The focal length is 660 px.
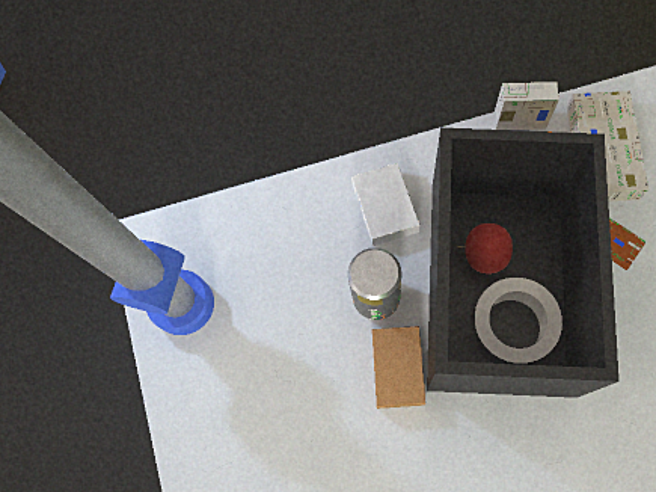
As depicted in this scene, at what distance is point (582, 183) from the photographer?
32.32 inches

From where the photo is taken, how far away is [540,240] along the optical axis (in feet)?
3.020

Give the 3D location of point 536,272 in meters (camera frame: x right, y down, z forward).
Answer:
(0.293, 0.037, 0.906)

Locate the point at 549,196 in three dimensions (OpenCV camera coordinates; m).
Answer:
(0.324, -0.071, 0.940)

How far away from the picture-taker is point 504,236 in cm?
86.3

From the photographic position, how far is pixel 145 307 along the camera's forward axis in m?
0.798

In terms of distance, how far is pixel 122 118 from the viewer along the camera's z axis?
1.767m

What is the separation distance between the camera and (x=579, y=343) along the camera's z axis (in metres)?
0.801

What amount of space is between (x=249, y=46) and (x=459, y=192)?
1044mm

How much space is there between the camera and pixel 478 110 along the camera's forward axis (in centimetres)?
168.6

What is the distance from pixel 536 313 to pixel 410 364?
0.189 m

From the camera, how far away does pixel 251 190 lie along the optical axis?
0.989 metres

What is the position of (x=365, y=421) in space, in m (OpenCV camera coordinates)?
(0.051, 0.231, 0.867)

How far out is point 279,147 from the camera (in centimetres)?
170.1
